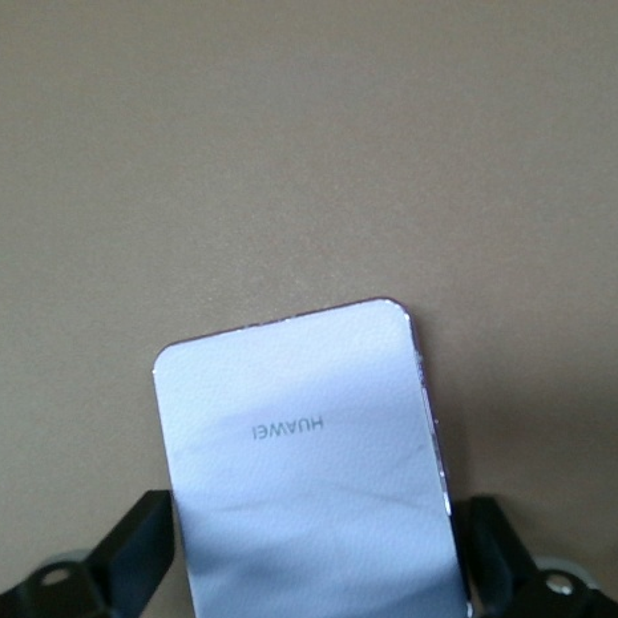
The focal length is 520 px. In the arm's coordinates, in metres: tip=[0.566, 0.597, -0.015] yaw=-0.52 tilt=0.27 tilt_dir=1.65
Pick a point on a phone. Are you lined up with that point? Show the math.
Phone: pixel (310, 485)
Going straight down, the gripper lands at: (324, 508)
Error right in the image ≈ 0.003 m
Error up in the image ≈ 0.013 m
Image right, in the arm's axes = (cos(yaw), sin(yaw)) = (cos(-0.52), sin(-0.52)) = (0.868, -0.497)
Image up, in the arm's axes = (-sin(yaw), cos(yaw)) = (0.497, 0.868)
Move = error right × image right + error up × image up = 0.003 × (0.868, -0.497) + 0.013 × (0.497, 0.868) = (0.009, 0.010) m
Target = tip + move = (0.566, 0.597) + (0.009, 0.010) = (0.575, 0.607) m
Length of the move = √(0.009² + 0.010²) = 0.013 m
Lined up (within 0.02 m)? 0.013 < 0.02, so yes
